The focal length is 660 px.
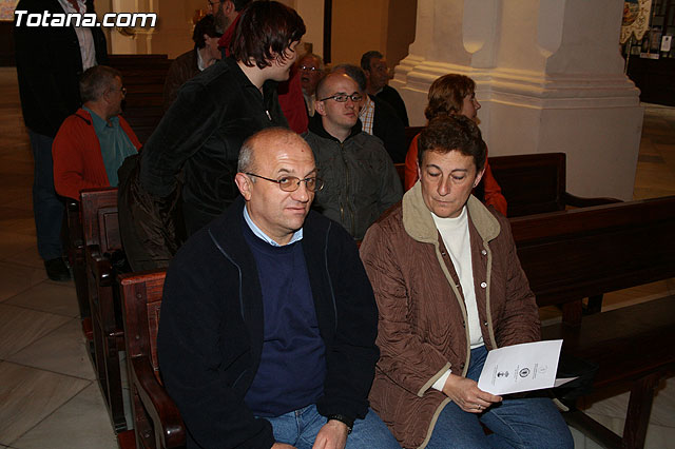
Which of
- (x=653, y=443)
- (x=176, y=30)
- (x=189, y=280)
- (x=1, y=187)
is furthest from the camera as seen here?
(x=176, y=30)

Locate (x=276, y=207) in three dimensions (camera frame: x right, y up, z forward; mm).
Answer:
(-192, 55, 2104)

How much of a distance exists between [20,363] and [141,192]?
181 centimetres

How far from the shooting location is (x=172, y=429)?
1.99 m

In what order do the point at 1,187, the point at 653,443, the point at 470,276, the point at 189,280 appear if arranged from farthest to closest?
the point at 1,187 → the point at 653,443 → the point at 470,276 → the point at 189,280

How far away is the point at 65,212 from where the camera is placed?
4.71 metres

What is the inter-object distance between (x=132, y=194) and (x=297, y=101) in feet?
5.06

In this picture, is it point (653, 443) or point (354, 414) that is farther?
point (653, 443)

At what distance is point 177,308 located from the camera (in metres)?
2.00

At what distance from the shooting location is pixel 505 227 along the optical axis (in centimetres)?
267

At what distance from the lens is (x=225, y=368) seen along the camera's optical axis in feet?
6.86

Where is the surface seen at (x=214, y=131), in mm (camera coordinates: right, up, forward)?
(-502, 381, 2713)

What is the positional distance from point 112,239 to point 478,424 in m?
2.16

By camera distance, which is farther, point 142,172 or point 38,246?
point 38,246

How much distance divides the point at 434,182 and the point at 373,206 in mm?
917

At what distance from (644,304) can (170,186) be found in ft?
9.41

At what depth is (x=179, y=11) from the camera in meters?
14.4

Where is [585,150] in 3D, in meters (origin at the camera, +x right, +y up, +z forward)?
(2.36, 0.71, 6.32)

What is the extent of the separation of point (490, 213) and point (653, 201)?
1.48 metres

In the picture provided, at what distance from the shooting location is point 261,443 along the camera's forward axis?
6.68 ft

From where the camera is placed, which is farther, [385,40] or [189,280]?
[385,40]

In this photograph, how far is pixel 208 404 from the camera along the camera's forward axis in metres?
2.00

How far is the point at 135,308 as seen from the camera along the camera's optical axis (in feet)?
8.03
